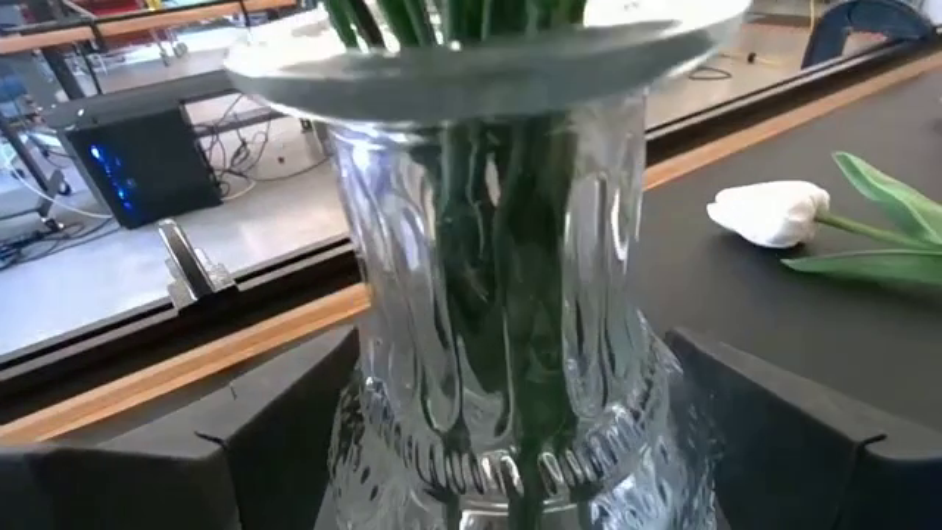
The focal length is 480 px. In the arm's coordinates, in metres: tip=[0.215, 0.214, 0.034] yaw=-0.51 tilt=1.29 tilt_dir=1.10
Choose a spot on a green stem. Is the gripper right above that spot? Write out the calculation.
Green stem: at (848, 225)
Where the gripper would land: (532, 476)
Gap right in the image ≈ 0.144 m
Gap up in the image ≈ 0.097 m
Image right, in the arm's axes = (cos(yaw), sin(yaw)) = (cos(-0.51), sin(-0.51)) = (0.873, -0.488)
Image up, in the arm's axes = (-sin(yaw), cos(yaw)) = (0.488, 0.873)
Move = gap right · image right + gap up · image up = 0.144 · (0.873, -0.488) + 0.097 · (0.488, 0.873) = (0.173, 0.014) m
Goal = tip + move = (0.215, 0.214) + (0.173, 0.014) = (0.388, 0.228) m
Length of the move = √(0.173² + 0.014²) = 0.174 m
Lined up (within 0.02 m)? 0.174 ≥ 0.02, so no
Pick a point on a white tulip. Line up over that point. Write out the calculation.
White tulip: at (773, 214)
Where the gripper would land: (532, 476)
Gap right in the image ≈ 0.114 m
Gap up in the image ≈ 0.102 m
Image right, in the arm's axes = (cos(yaw), sin(yaw)) = (cos(-0.51), sin(-0.51)) = (0.873, -0.488)
Image up, in the arm's axes = (-sin(yaw), cos(yaw)) = (0.488, 0.873)
Move = gap right · image right + gap up · image up = 0.114 · (0.873, -0.488) + 0.102 · (0.488, 0.873) = (0.149, 0.033) m
Goal = tip + move = (0.215, 0.214) + (0.149, 0.033) = (0.364, 0.247) m
Length of the move = √(0.149² + 0.033²) = 0.153 m
Lined up to begin with (within 0.02 m)? 0.153 ≥ 0.02, so no
